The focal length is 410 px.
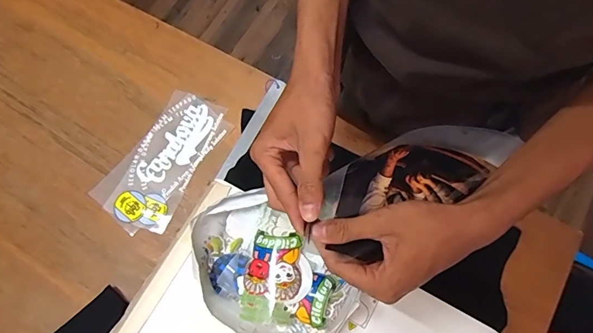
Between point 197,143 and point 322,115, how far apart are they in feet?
1.42

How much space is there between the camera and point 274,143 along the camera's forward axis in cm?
35.6

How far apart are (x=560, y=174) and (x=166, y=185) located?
22.67 inches

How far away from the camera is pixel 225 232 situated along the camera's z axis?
1.614ft

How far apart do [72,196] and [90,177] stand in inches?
1.68

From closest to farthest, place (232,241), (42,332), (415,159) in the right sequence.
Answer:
1. (415,159)
2. (232,241)
3. (42,332)

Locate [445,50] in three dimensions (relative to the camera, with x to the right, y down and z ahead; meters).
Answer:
(0.126, -0.097, 0.341)

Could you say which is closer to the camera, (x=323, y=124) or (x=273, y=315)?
(x=323, y=124)

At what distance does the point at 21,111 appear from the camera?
2.437 feet

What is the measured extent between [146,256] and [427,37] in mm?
546

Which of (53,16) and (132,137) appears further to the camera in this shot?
(53,16)

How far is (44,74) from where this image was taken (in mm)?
766

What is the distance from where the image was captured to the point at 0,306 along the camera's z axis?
2.122 ft

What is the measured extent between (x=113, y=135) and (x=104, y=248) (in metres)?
0.20

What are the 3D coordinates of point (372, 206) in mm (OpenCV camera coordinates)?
(68, 36, 360)

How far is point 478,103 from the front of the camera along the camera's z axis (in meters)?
0.42

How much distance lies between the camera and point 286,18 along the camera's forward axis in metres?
1.73

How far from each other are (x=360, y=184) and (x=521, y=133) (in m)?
0.20

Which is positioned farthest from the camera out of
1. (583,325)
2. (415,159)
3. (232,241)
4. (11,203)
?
(583,325)

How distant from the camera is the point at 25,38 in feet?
2.60

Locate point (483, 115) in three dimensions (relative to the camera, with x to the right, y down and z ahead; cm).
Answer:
(19.9, -5.4, 43.0)

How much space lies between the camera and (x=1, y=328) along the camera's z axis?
635mm

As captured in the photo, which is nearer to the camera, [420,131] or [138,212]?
[420,131]
